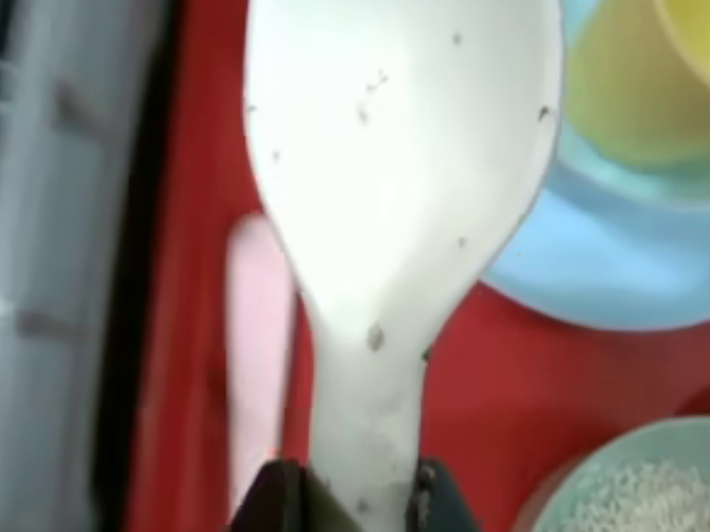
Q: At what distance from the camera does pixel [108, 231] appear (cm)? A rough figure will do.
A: 23cm
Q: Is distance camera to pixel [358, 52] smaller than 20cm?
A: yes
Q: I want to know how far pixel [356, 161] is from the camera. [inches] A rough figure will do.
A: 4in
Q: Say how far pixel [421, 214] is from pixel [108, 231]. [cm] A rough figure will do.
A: 15cm
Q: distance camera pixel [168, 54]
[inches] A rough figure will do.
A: 10in
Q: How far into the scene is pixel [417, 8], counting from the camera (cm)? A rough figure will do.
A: 11cm
